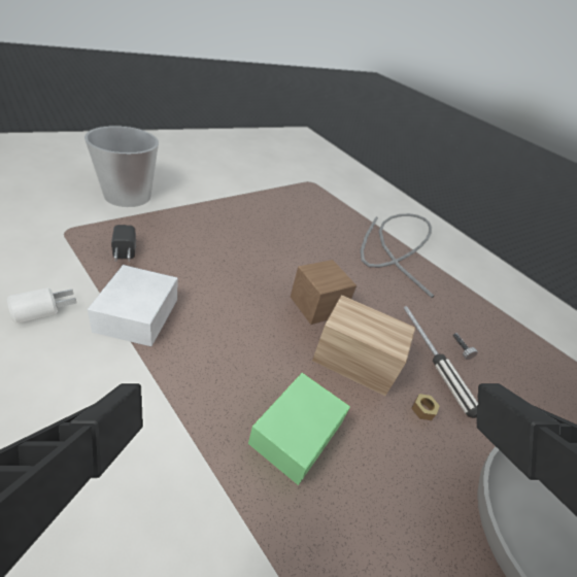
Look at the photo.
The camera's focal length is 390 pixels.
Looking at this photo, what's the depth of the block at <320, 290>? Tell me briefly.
About 14.8 inches.

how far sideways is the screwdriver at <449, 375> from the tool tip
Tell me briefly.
Best guess: 5.6 inches right.

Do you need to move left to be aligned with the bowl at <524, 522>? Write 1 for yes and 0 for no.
0

